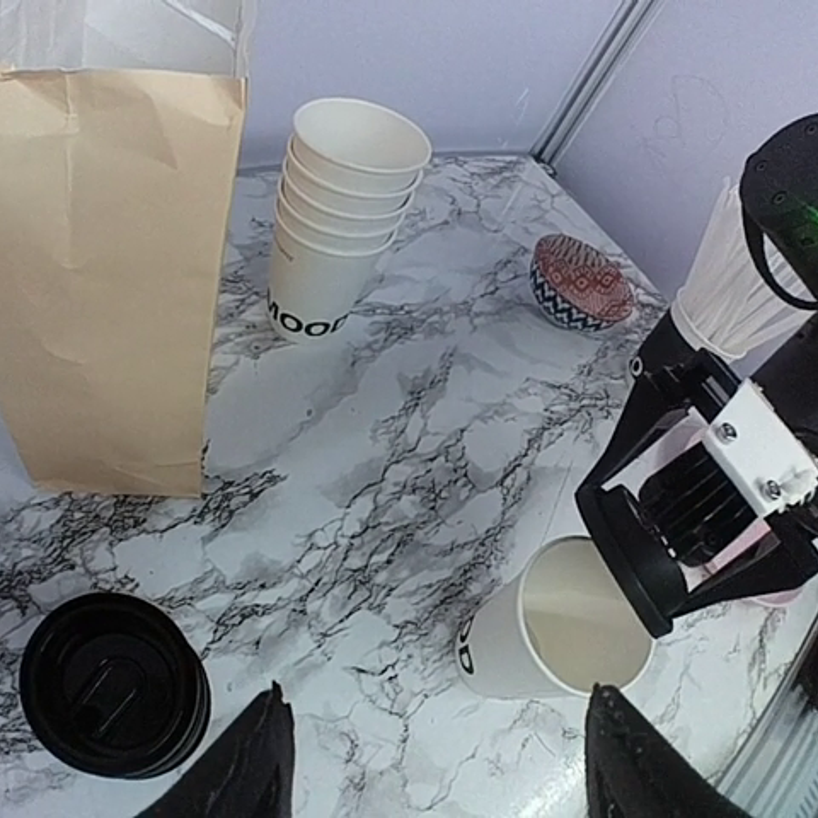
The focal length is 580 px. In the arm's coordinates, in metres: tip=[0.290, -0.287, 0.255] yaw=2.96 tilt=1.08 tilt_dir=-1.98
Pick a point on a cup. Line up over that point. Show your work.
Cup: pixel (553, 622)
Where the gripper would land: (271, 746)
Offset right in the image ≈ 0.150 m
Offset up in the image ≈ 0.075 m
Image right, in the arm's axes = (cos(yaw), sin(yaw)) = (cos(2.96), sin(2.96)) = (-0.984, 0.181)
Image up, in the arm's axes = (-sin(yaw), cos(yaw)) = (-0.181, -0.984)
Move = offset right * image right + offset up * image up = 0.150 * (-0.984, 0.181) + 0.075 * (-0.181, -0.984) = (-0.161, -0.047) m
Goal = tip + move = (0.290, -0.287) + (-0.161, -0.047) = (0.129, -0.334) m
Length of the move = sqrt((-0.161)^2 + (-0.047)^2) = 0.168 m
Lined up already (within 0.02 m)? 0.168 >= 0.02, so no
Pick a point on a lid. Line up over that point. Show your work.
Lid: pixel (621, 553)
Where the gripper would land: (271, 746)
Offset right in the image ≈ 0.121 m
Offset up in the image ≈ 0.078 m
Image right, in the arm's axes = (cos(yaw), sin(yaw)) = (cos(2.96), sin(2.96)) = (-0.984, 0.181)
Image up, in the arm's axes = (-sin(yaw), cos(yaw)) = (-0.181, -0.984)
Move = offset right * image right + offset up * image up = 0.121 * (-0.984, 0.181) + 0.078 * (-0.181, -0.984) = (-0.133, -0.055) m
Goal = tip + move = (0.290, -0.287) + (-0.133, -0.055) = (0.157, -0.342) m
Length of the move = sqrt((-0.133)^2 + (-0.055)^2) = 0.144 m
Lined up already (within 0.02 m)? 0.144 >= 0.02, so no
